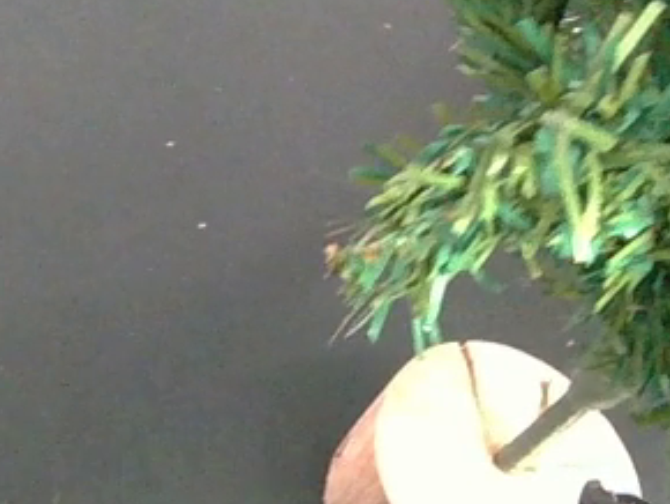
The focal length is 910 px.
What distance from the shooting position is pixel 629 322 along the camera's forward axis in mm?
181

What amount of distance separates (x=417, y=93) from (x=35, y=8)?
0.200 m

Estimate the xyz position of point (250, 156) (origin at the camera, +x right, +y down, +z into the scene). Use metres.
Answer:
(-0.039, -0.044, 0.415)

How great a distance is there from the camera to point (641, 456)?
15.14 inches

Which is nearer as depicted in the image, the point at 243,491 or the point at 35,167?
the point at 243,491

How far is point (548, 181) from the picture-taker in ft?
0.414

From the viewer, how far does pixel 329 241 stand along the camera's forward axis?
400 mm

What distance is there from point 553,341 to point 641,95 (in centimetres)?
28.4

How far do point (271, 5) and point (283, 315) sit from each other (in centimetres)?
20.2

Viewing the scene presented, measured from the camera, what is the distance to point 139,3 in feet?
1.495

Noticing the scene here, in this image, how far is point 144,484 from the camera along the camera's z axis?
11.99 inches

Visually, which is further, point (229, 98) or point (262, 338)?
point (229, 98)

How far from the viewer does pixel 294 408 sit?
343mm

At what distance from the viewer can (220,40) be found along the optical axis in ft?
1.503

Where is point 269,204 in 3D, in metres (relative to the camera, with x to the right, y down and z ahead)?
(-0.030, -0.021, 0.401)

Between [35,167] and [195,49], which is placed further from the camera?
[195,49]

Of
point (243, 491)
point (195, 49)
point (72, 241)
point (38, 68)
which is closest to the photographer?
point (243, 491)

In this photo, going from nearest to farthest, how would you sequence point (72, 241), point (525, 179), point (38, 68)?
point (525, 179) → point (72, 241) → point (38, 68)

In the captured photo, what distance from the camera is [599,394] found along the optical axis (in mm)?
254

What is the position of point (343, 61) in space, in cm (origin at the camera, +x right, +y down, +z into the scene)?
(0.4, -10.1, 48.0)

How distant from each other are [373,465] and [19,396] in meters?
0.124

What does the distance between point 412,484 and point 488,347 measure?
2.59 inches

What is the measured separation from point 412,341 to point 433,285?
0.239m
